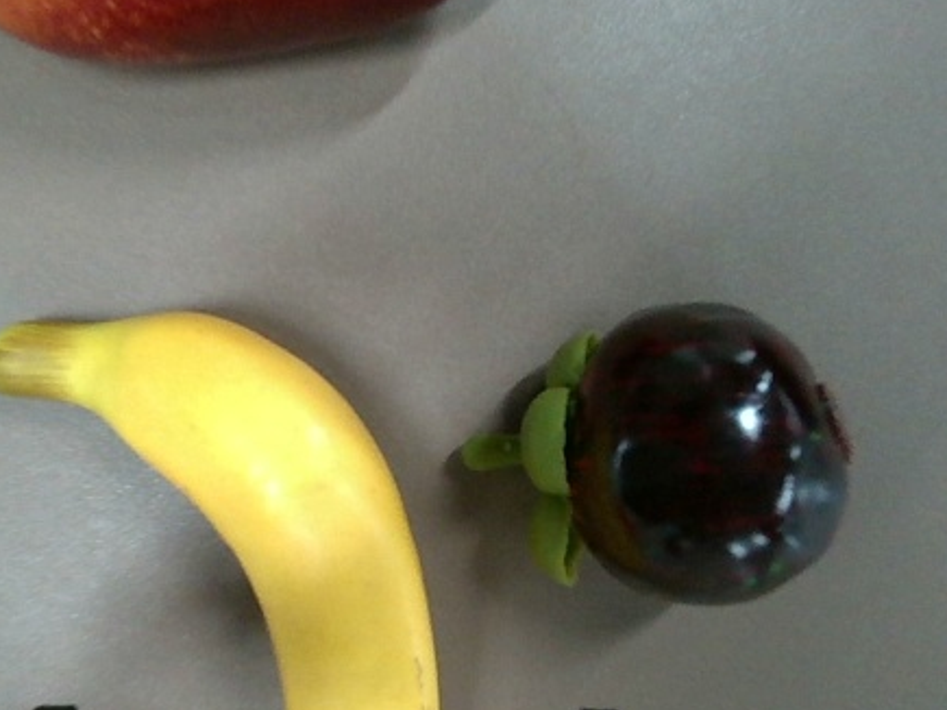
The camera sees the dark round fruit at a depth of 15.3cm.
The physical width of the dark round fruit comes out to 5.2cm.
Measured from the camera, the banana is 17.1cm away.
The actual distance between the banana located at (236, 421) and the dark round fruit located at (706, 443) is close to 9.0cm.
